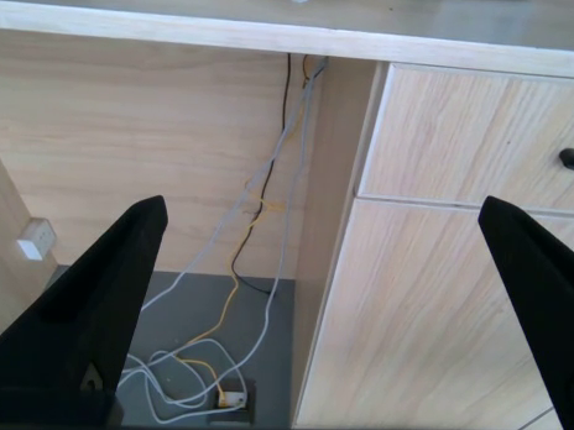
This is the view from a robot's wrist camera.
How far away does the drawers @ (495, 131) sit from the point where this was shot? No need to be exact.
About 27 cm.
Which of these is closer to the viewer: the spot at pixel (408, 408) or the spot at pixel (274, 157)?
The spot at pixel (408, 408).
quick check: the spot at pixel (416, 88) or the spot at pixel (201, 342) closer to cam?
The spot at pixel (416, 88).
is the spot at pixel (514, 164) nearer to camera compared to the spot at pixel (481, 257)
Yes.
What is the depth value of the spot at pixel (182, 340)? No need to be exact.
About 117 cm.
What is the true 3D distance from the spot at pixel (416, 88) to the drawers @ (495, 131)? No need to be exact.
About 7 cm.
